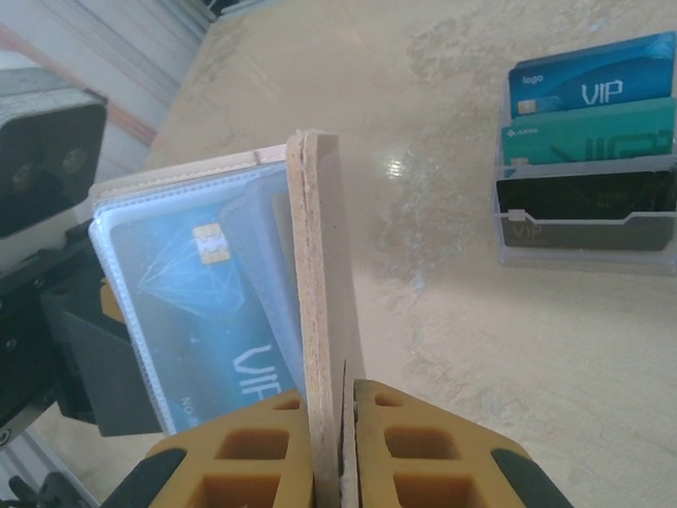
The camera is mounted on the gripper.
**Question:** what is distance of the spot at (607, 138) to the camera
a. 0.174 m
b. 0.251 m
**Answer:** b

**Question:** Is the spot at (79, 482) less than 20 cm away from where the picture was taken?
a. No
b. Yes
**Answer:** a

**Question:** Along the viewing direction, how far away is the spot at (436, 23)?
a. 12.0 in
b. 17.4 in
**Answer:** b

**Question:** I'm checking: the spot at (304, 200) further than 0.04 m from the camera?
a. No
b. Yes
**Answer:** b

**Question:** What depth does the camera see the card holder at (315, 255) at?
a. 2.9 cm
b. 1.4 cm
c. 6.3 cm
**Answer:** c

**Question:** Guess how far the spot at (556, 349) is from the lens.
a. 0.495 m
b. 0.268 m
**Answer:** b

